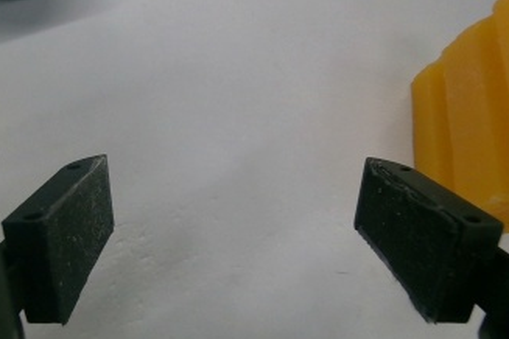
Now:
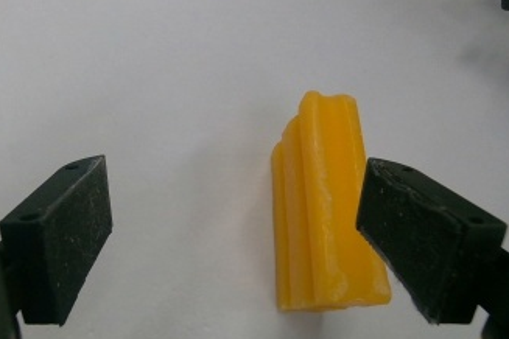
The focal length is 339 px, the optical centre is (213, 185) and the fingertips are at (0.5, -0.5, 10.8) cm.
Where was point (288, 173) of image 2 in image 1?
[460, 82]
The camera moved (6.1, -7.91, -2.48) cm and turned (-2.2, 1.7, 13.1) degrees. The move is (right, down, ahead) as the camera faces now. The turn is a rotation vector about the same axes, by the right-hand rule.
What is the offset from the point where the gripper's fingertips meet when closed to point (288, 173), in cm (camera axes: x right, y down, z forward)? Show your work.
Same point in image 1: (460, 82)
Lens distortion: small
Without the rotation = (460, 82) rotated by (2.2, -1.7, -13.1) degrees = (418, 18)
Parallax in y = 18 − 173 = -155 px
Pixels from centre = 18 − 185 = -167 px
Depth = (focal length × move down − pixels from centre × move ahead) / parallax = (339 × (-7.91) − (-167) × (-2.48)) / (-155) = (-2681.49 − 414.16) / (-155) = -3095.65 / (-155) = 20.0 cm
Right of the camera = (x − centre x) × depth / focal length = (288 − 213) × 20.0 / 339 = 4.4 cm
Down from the camera = (y − centre y) × depth / focal length = (173 − 185) × 20.0 / 339 = -0.7 cm
Offset = (right, down, depth) − fingertips = (4.4, -0.7, 20.0) − (0.5, -0.5, 10.8) = (3.9, -0.2, 9.2) cm
Would closing now pinch that exact spot? no
